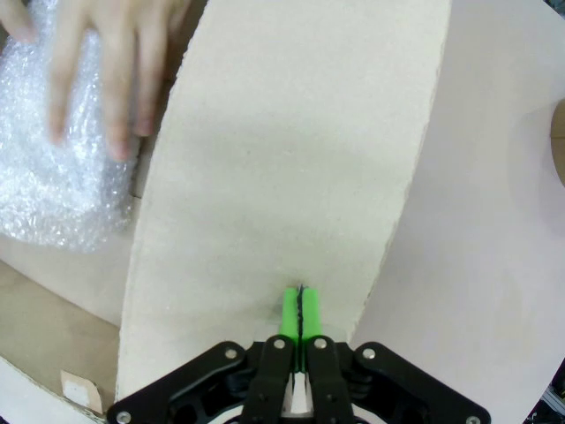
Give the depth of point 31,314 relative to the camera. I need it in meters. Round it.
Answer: 0.21 meters or so.
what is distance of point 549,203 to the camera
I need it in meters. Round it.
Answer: 0.23 meters from the camera.
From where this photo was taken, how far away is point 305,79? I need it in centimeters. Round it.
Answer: Approximately 13 centimeters.
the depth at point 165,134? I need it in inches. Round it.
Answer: Estimated at 5 inches.
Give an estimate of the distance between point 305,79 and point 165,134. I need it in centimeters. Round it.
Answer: About 7 centimeters, straight-line.
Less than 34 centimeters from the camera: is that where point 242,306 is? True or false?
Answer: True
